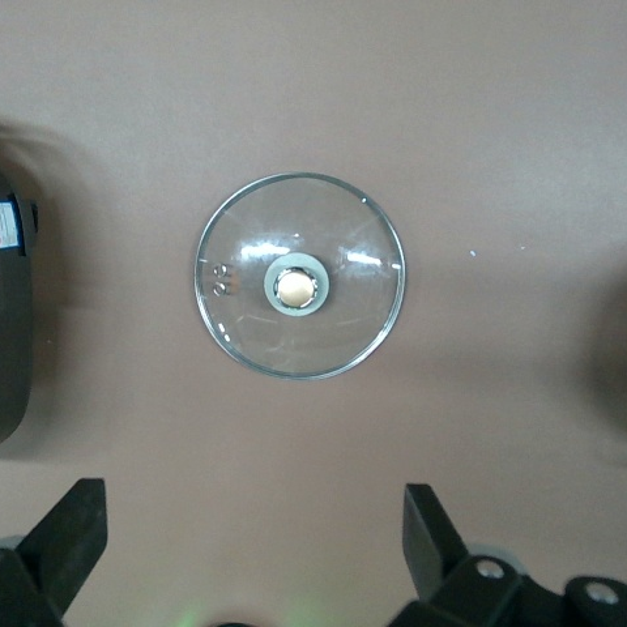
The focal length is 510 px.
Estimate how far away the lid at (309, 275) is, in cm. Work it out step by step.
Actual span: about 24.0 cm
Edge pixels: (196, 275), (404, 275)
Span in pixels = 404 - 196 = 208 px
Distance from the camera = focal length * actual span / span in pixels = 510 * 24.0 / 208 = 58.8 cm
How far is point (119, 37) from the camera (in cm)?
53.6
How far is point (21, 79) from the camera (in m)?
0.549
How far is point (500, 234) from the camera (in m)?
0.568
